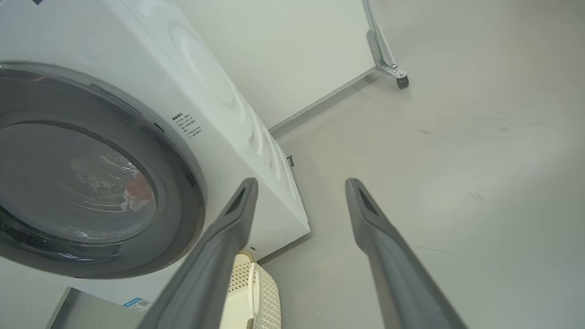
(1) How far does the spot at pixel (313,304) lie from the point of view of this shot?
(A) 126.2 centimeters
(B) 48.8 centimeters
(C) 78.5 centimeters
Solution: B
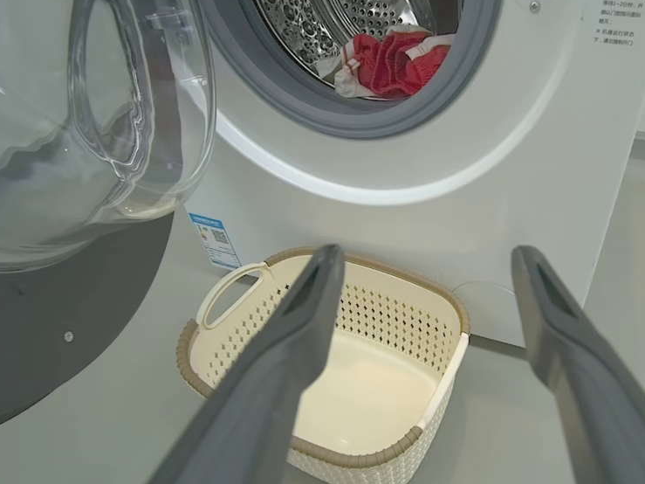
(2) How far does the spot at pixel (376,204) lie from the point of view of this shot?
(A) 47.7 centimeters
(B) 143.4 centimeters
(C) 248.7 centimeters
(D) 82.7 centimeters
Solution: A
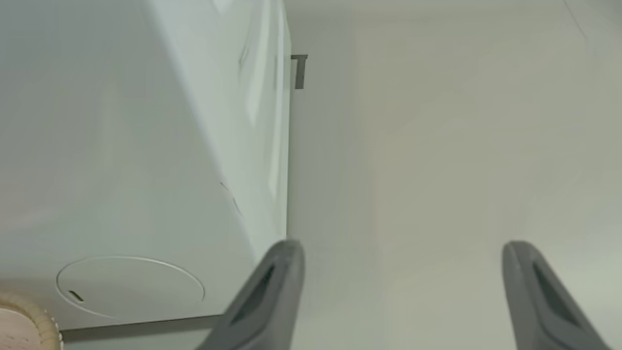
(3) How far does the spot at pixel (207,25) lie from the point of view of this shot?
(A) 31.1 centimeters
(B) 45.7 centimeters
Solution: A
